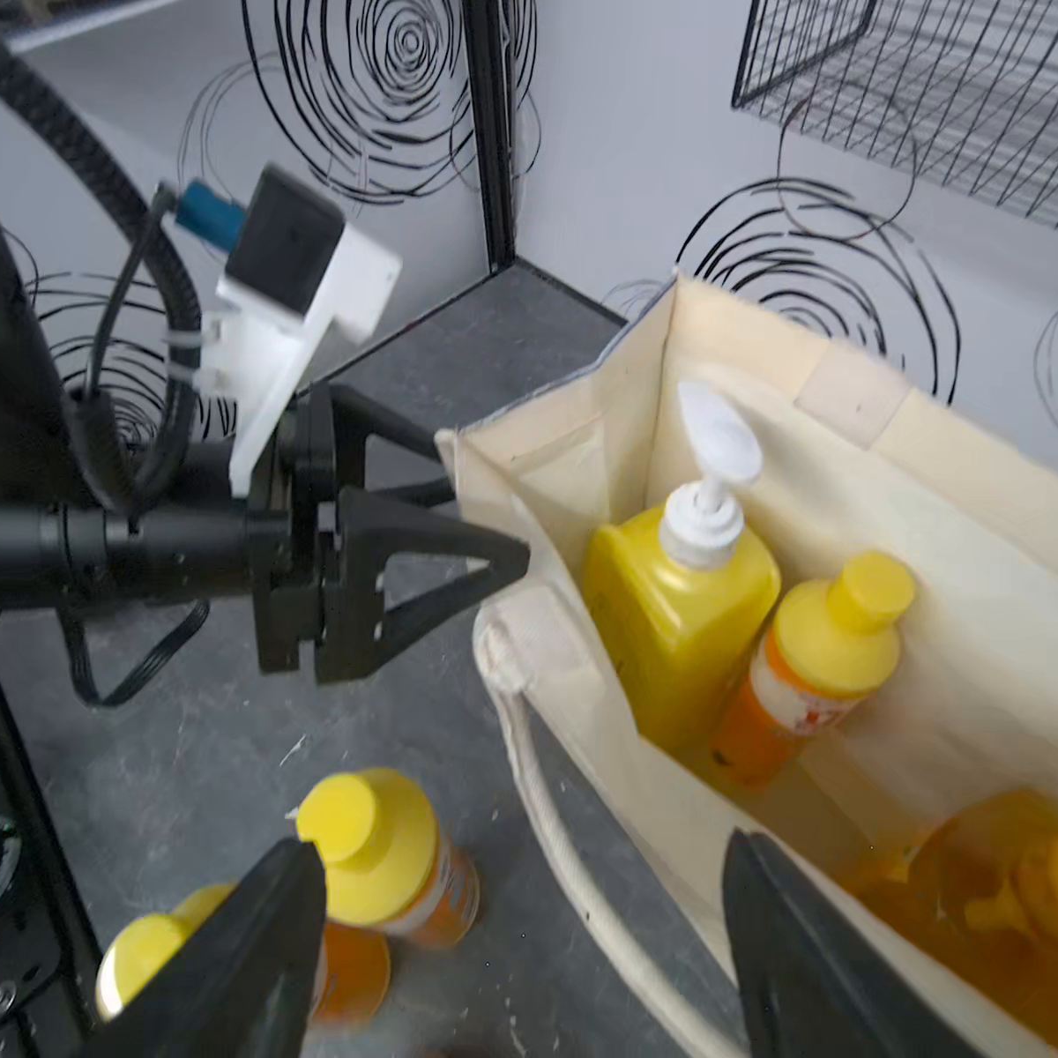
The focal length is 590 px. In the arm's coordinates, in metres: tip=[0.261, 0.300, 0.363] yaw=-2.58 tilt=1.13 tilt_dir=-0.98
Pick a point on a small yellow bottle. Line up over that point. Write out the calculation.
Small yellow bottle: at (400, 879)
Going straight down, the gripper lands at: (549, 988)
Gap right in the picture ≈ -0.055 m
Gap up in the picture ≈ 0.023 m
Picture right, in the arm's axes = (cos(yaw), sin(yaw)) = (cos(-2.58), sin(-2.58)) = (-0.846, -0.533)
Picture up, in the arm's axes = (-sin(yaw), cos(yaw)) = (0.533, -0.846)
Move = gap right × picture right + gap up × picture up = -0.055 × (-0.846, -0.533) + 0.023 × (0.533, -0.846) = (0.059, 0.010) m
Goal = tip + move = (0.261, 0.300) + (0.059, 0.010) = (0.320, 0.310) m
Distance to move = √(0.059² + 0.010²) = 0.060 m
Lined up already (within 0.02 m)? 0.060 ≥ 0.02, so no
